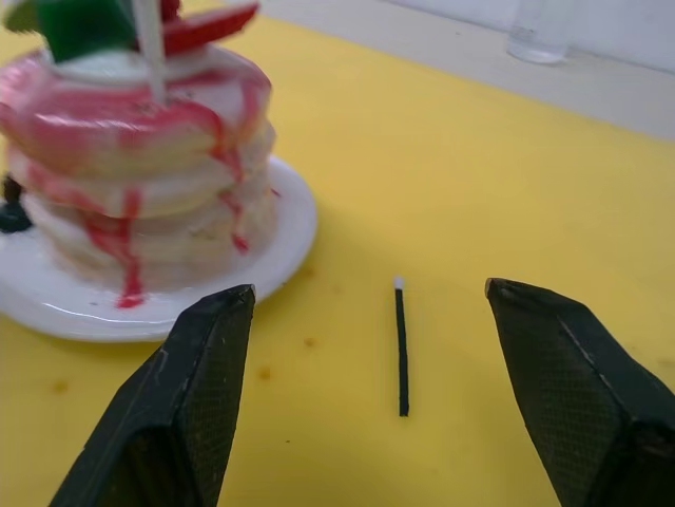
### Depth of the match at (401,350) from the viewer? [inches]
The camera is separated from the match at (401,350) by 5.4in.

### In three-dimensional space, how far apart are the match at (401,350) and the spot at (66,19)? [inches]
In the real scene, the match at (401,350) and the spot at (66,19) are separated by 5.2in, point to point.

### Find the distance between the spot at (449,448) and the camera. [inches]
The camera is separated from the spot at (449,448) by 4.5in.

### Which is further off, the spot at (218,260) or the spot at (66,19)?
Of the spot at (218,260) and the spot at (66,19), the camera is farther from the spot at (218,260).

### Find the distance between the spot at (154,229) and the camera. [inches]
The range from the camera to the spot at (154,229) is 4.7in.

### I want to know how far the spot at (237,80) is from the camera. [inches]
The photo places the spot at (237,80) at a depth of 4.7in.

